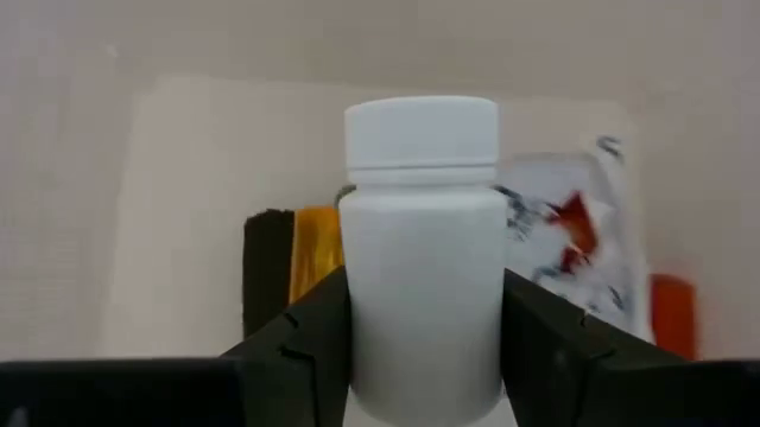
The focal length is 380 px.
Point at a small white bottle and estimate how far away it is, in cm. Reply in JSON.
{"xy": [423, 211], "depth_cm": 7.9}
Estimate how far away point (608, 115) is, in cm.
26.2
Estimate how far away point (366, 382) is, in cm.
9.0
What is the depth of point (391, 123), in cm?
8.0
